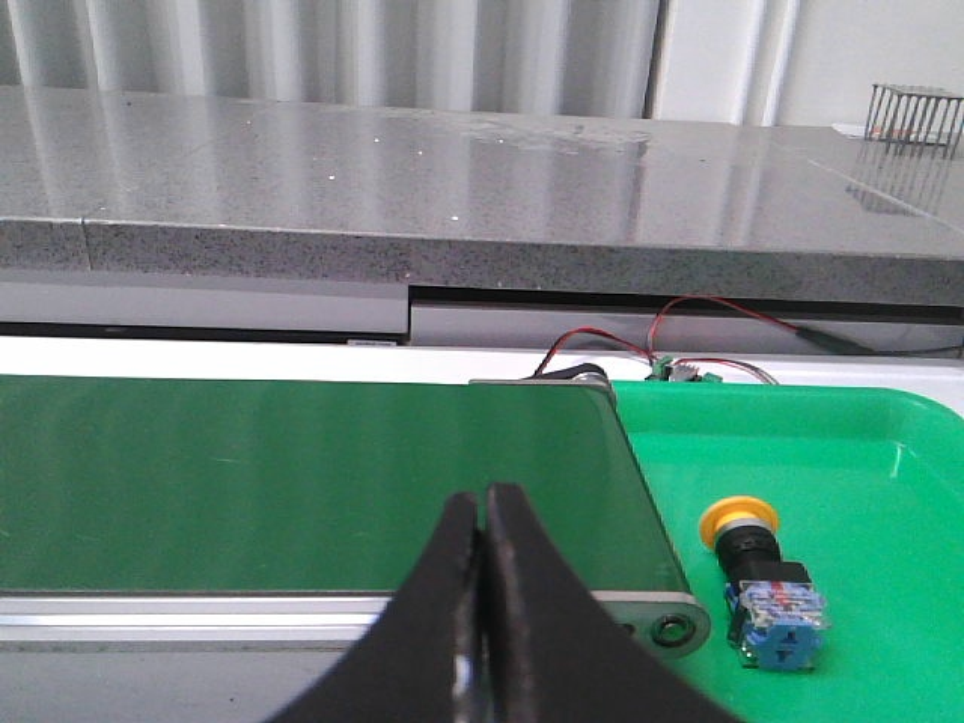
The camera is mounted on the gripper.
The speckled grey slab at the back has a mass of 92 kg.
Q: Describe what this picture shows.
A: A dark gripper points towards a dark green, belt-like surface with a metal edge, beside a bright green tray-like area holding a small yellow, black and blue object, with wires and a speckled grey slab behind.
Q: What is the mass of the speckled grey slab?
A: The speckled grey slab has a mass of 92 kg.
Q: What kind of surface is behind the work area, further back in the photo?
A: It is a shiny, speckled grey stone-like slab or counter.
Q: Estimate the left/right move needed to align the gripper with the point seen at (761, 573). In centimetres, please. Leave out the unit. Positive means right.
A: +12.1
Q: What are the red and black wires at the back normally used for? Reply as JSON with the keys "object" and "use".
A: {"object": "red and black wires", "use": "carrying electrical current"}
